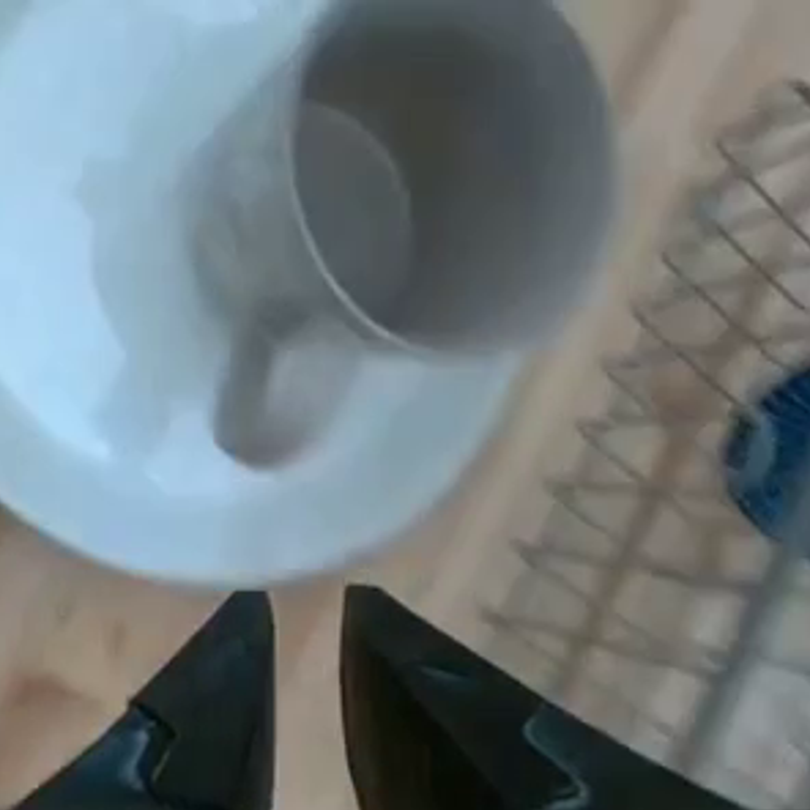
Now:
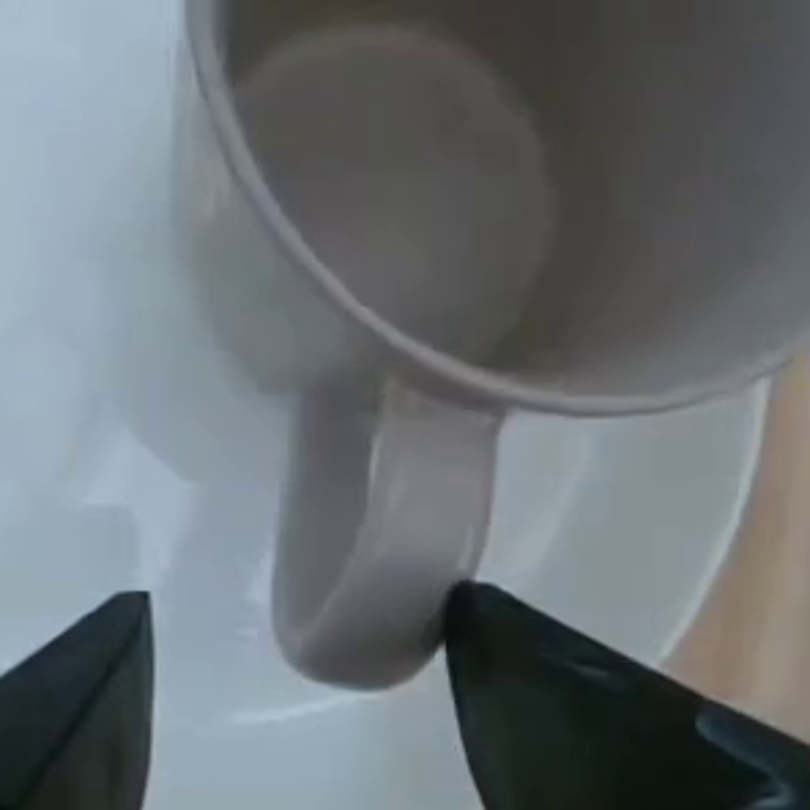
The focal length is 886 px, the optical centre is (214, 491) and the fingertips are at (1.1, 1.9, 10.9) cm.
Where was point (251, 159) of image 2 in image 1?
[292, 165]
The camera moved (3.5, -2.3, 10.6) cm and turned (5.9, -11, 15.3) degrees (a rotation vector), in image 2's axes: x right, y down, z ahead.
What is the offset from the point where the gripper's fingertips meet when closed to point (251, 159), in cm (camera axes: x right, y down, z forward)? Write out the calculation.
In image 1: (292, 165)
Lens distortion: small
Without the rotation = (292, 165) rotated by (-5.9, 11, -15.3) degrees = (383, 226)
Disparity in x = 383 − 251 = 132 px
Pixels from centre = 383 − 214 = 169 px
Depth = (focal length × move right − pixels from centre × move ahead) ÷ disparity = (886 × 3.5 − 169 × 10.6) ÷ 132 = (3101 − 1791.4) ÷ 132 = 1309.6 ÷ 132 = 9.9 cm
Right of the camera = (x − centre x) × depth ÷ focal length = (251 − 214) × 9.9 ÷ 886 = 0.4 cm
Down from the camera = (y − centre y) × depth ÷ focal length = (159 − 491) × 9.9 ÷ 886 = -3.7 cm
From the fingertips = (right, down, depth) − fingertips = (0.4, -3.7, 9.9) − (1.1, 1.9, 10.9) = (-0.7, -5.6, -1.0) cm
Between the fingers? no
